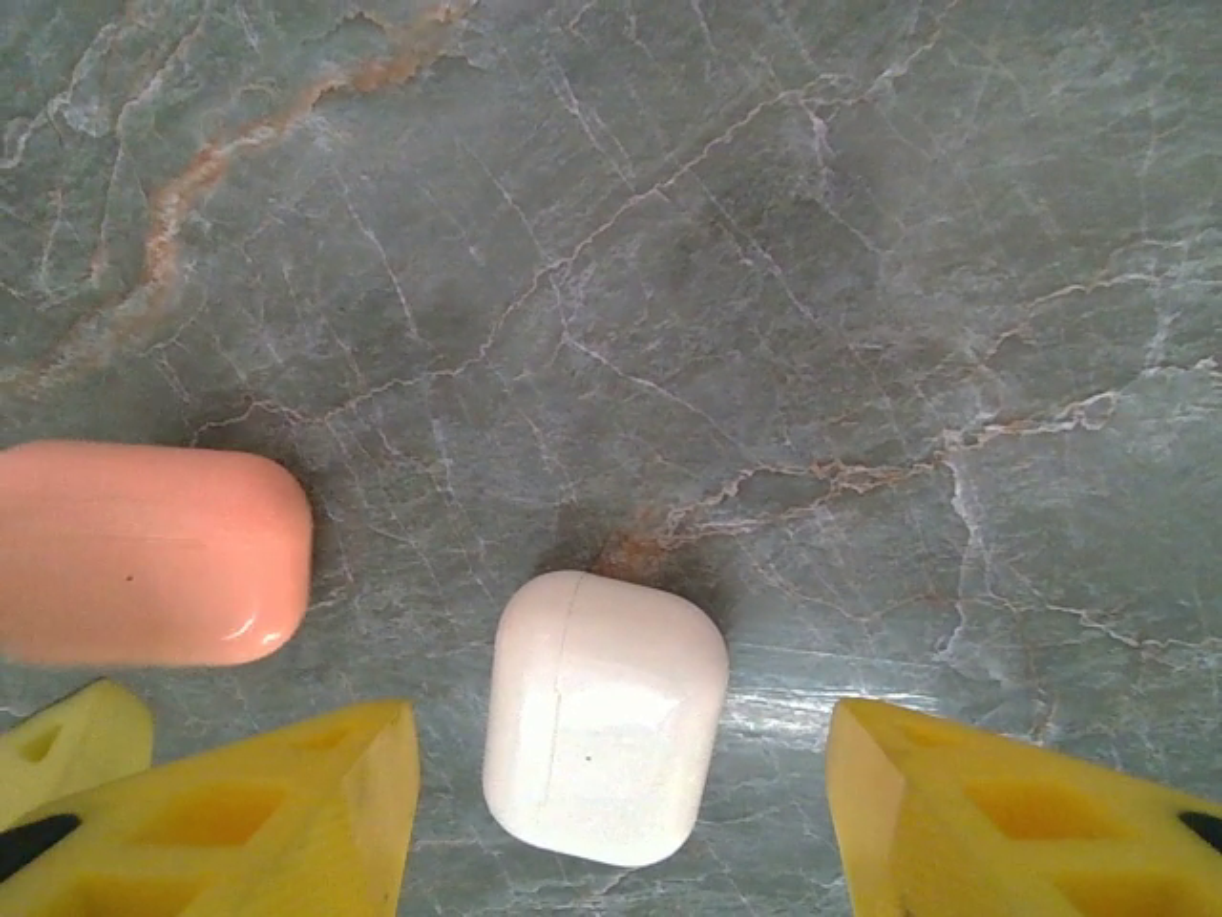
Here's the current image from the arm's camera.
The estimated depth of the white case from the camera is 13.3 cm.
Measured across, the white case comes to 4.3 cm.
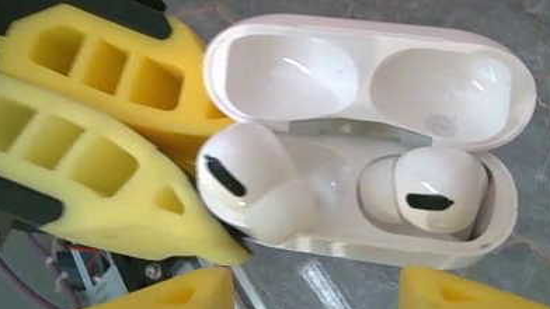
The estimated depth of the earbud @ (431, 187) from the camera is 9.7 cm.
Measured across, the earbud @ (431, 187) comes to 1.5 cm.
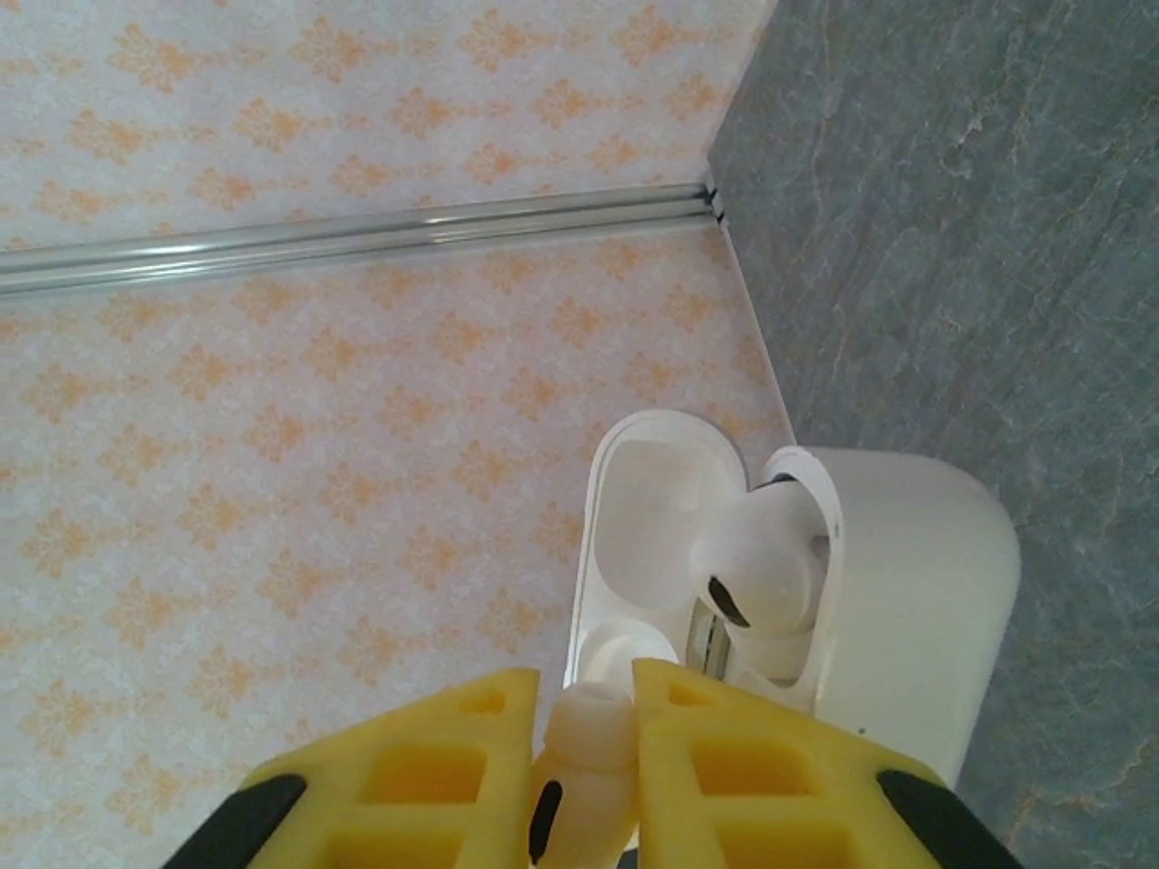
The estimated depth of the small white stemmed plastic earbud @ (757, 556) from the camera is 8.0 cm.
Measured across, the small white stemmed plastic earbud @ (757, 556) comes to 1.4 cm.
